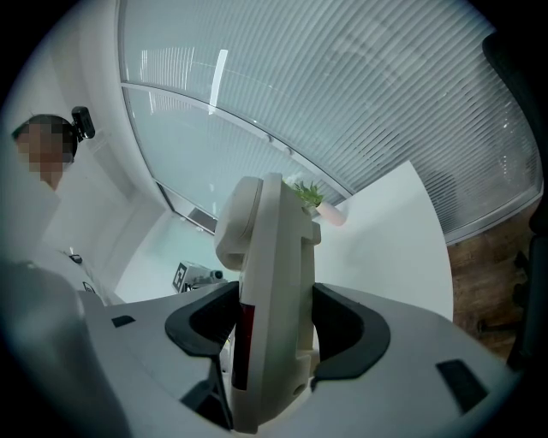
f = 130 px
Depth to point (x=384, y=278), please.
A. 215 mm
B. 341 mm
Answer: A. 215 mm
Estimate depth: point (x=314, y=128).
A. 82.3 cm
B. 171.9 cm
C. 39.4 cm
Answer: C. 39.4 cm
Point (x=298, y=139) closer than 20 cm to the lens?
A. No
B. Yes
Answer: A. No
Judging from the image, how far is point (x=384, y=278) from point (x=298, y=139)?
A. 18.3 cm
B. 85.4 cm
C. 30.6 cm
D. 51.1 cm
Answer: D. 51.1 cm
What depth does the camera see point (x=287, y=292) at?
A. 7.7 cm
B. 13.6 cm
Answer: A. 7.7 cm
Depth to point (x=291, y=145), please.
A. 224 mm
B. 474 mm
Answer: B. 474 mm
